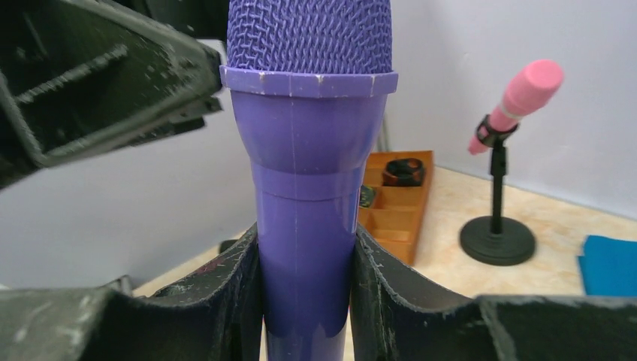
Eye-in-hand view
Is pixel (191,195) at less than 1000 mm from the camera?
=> yes
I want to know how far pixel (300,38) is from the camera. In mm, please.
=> 71 mm
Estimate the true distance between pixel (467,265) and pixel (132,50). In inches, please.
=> 20.7 in
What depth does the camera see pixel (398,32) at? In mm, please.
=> 767 mm
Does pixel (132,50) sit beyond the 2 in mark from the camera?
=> yes
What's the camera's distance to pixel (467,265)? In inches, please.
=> 19.8 in
